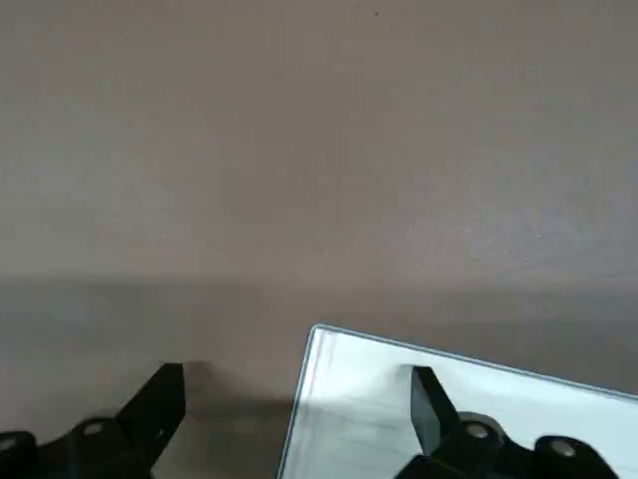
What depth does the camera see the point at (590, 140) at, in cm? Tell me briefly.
Maybe 15.8 cm.

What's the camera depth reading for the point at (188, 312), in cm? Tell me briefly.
15.3 cm from the camera.

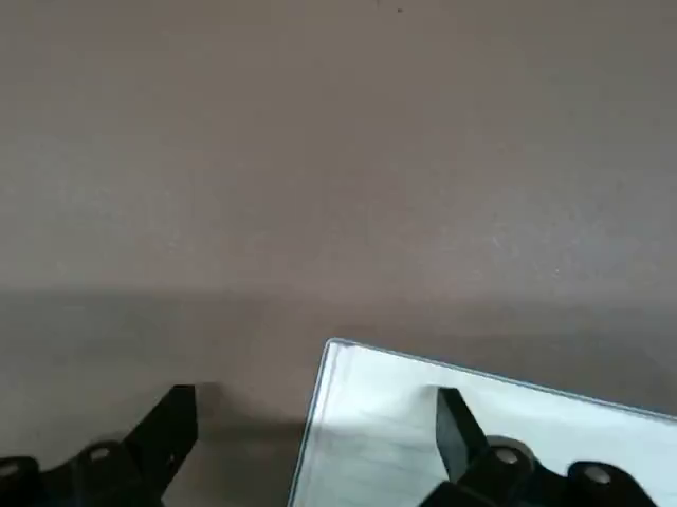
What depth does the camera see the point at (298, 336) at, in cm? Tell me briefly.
Maybe 15.3 cm.

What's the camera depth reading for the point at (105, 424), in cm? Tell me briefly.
15.1 cm from the camera.

